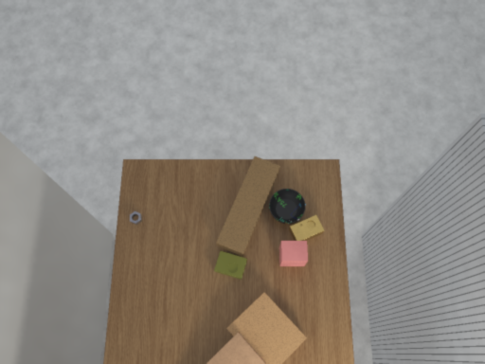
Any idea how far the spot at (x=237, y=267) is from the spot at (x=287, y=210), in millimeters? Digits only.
179

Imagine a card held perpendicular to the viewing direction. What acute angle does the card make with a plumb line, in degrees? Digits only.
70

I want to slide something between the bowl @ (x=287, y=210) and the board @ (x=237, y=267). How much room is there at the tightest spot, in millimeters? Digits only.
110

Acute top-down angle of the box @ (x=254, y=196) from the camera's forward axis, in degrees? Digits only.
23

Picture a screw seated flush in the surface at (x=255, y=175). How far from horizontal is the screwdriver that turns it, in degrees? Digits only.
90

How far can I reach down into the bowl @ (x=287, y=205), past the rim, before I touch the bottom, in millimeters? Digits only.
27

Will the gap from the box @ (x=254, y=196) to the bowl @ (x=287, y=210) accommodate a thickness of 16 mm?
no

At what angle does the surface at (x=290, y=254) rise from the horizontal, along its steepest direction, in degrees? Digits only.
0

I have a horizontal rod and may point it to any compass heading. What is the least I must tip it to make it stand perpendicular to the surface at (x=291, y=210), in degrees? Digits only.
88

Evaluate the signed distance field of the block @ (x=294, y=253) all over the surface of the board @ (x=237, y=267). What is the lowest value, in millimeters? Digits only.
74

